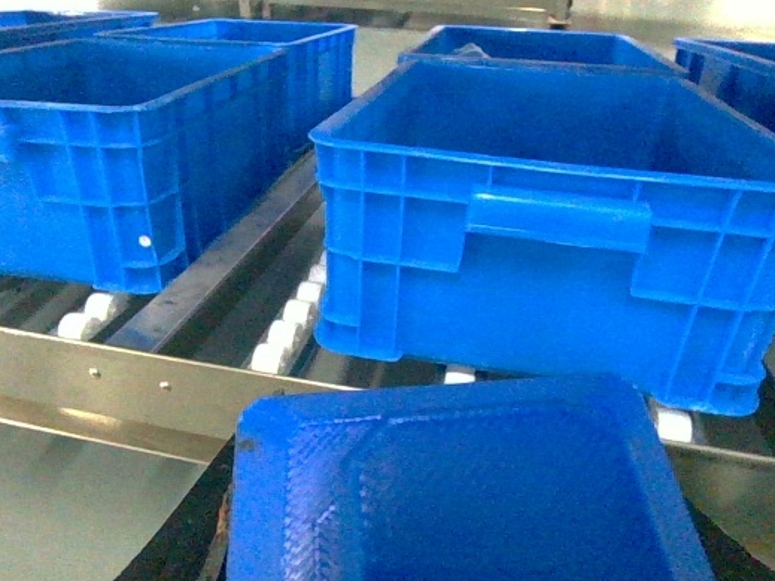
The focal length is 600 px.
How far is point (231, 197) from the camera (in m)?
0.661
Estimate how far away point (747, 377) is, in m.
0.387
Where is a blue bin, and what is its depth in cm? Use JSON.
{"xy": [508, 505], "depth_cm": 6.2}
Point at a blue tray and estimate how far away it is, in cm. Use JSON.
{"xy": [571, 222], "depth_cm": 34.6}
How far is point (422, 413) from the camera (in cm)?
6.8
